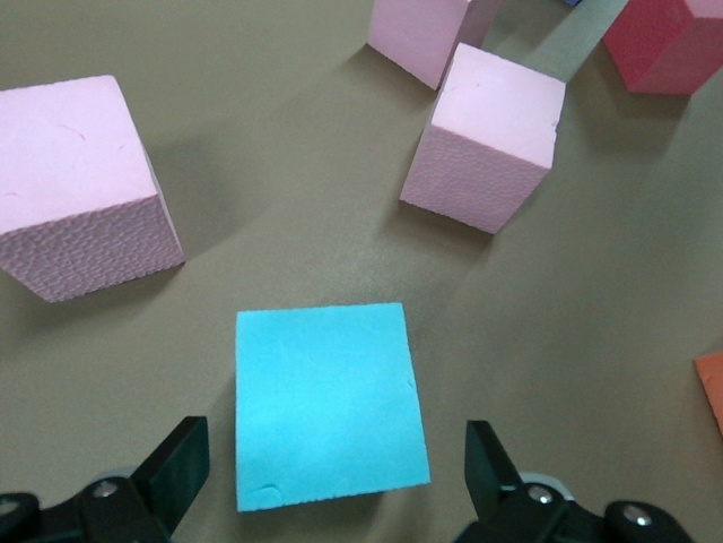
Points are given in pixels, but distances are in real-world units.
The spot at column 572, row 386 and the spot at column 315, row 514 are 138 mm apart.
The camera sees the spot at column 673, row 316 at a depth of 249 mm.
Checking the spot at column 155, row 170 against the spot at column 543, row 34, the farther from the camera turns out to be the spot at column 543, row 34.
